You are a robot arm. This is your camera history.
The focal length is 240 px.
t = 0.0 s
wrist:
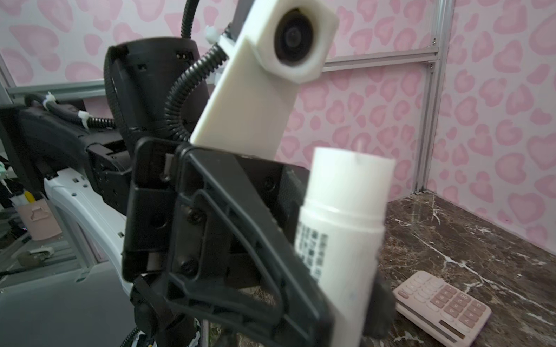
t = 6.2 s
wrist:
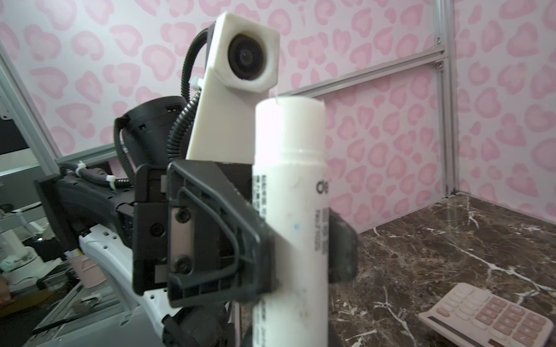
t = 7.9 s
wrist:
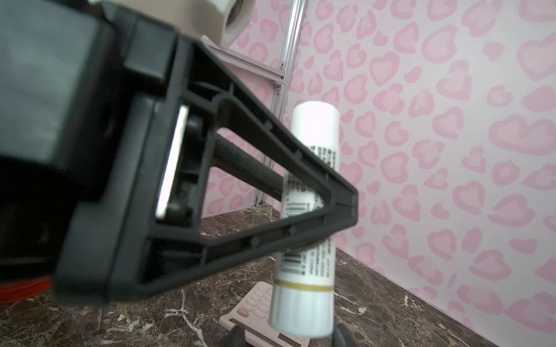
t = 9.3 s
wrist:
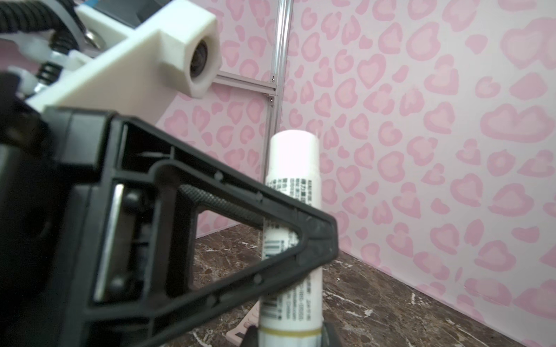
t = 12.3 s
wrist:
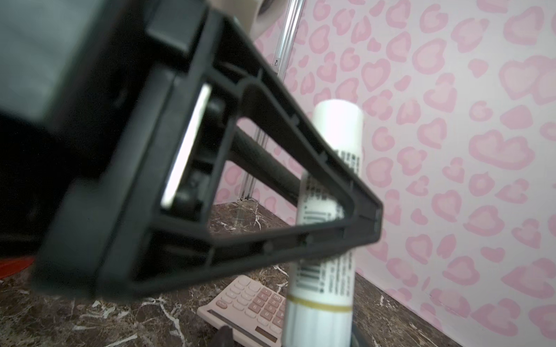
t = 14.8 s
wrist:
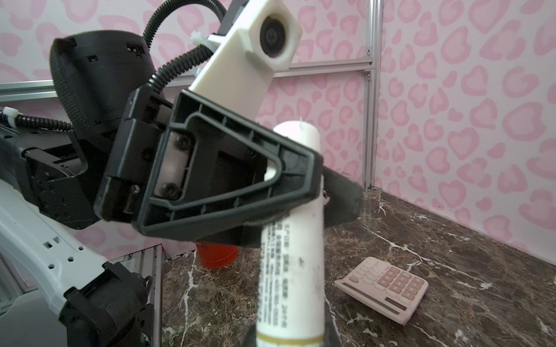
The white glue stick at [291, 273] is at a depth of 3 inches.
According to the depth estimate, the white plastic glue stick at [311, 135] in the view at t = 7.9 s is 4 inches from the camera.
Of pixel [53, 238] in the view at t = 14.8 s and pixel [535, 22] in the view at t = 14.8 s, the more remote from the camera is pixel [535, 22] in the view at t = 14.8 s.
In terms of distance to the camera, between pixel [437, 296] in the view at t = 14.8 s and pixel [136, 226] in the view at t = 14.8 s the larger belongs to pixel [437, 296] in the view at t = 14.8 s.
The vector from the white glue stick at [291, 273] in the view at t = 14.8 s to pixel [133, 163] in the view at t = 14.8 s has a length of 4 inches.
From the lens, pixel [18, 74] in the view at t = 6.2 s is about 21 inches away.
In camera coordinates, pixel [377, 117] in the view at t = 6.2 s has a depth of 27 inches.
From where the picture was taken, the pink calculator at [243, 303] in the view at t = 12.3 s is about 14 inches away.
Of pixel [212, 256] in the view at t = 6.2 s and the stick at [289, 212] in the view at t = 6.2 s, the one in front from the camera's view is the stick at [289, 212] in the view at t = 6.2 s.
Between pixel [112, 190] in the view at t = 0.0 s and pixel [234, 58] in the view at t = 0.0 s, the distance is 7 inches.
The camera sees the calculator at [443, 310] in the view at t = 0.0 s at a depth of 14 inches.
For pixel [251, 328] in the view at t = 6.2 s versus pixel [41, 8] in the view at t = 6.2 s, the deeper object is pixel [41, 8] in the view at t = 6.2 s.
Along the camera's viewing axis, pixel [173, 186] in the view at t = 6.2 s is 4 inches out.
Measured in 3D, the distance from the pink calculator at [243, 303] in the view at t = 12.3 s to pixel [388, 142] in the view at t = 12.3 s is 19 inches.
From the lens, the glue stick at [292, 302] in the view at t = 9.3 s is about 3 inches away.
